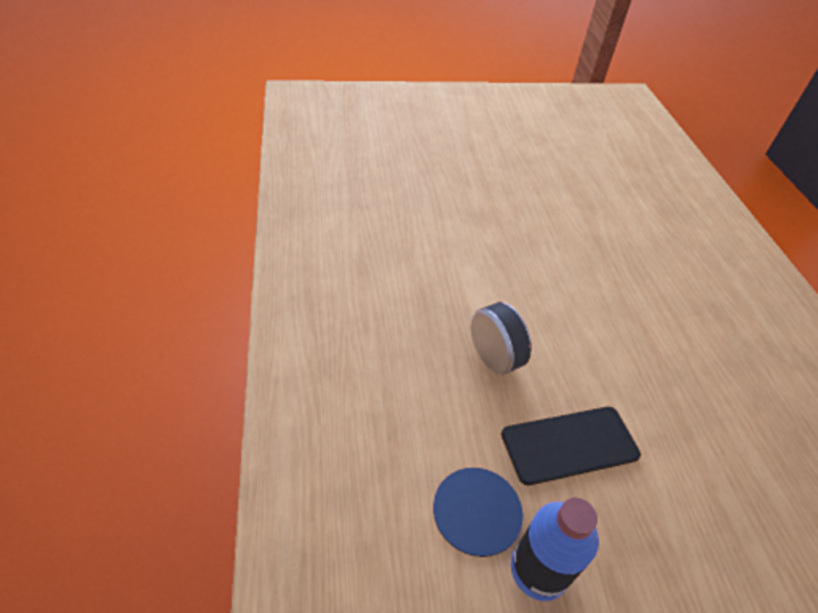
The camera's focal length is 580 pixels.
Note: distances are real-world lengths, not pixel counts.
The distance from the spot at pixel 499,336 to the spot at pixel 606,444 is 6.8 inches.
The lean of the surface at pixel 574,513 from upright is 90°.
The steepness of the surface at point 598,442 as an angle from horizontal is 0°.
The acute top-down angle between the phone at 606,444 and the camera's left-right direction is 15°.
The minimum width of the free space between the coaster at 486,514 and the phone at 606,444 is 0.5 inches.
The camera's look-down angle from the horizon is 48°.
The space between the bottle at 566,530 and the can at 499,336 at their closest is 7.3 inches.
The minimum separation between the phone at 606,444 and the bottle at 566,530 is 2.2 inches.
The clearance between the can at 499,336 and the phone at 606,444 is 2.4 inches.
